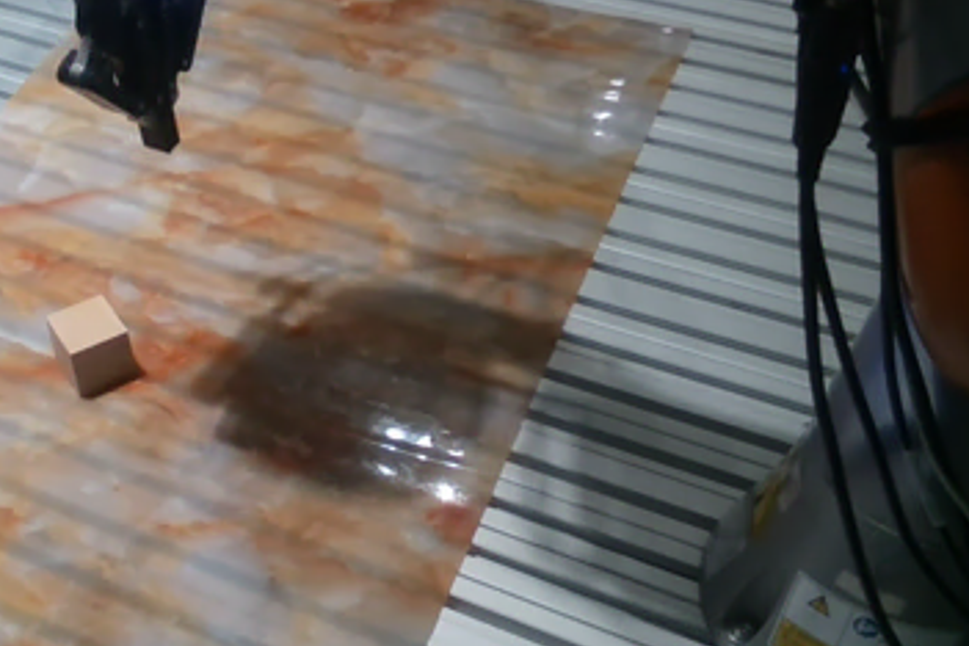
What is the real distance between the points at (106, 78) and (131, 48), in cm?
2.8
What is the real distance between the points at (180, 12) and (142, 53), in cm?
6.0
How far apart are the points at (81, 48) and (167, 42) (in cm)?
6.2
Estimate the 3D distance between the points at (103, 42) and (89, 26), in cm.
1.2
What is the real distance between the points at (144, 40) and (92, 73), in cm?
4.4
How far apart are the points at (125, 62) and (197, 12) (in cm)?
6.8
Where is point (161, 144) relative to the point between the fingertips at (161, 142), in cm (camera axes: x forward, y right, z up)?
-1.3, 0.2, -0.4
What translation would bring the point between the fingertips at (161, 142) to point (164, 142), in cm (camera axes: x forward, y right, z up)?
-1.6, 0.4, -0.3
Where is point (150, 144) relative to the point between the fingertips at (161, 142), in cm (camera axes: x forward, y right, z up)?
-1.8, -0.5, -0.5
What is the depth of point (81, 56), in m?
0.74
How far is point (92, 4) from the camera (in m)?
0.73
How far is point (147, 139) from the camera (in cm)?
82.3
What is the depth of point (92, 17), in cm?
74.1
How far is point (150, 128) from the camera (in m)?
0.82
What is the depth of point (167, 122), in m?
0.83
